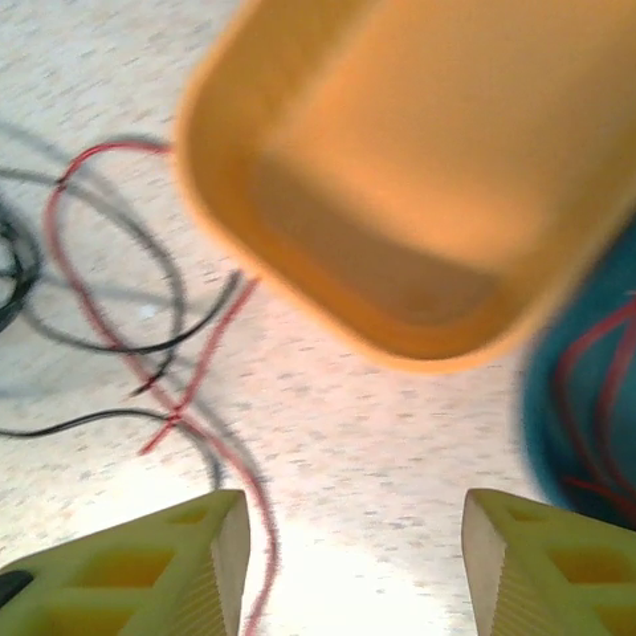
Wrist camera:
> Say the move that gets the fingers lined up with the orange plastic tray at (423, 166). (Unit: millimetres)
35 mm right; 29 mm up
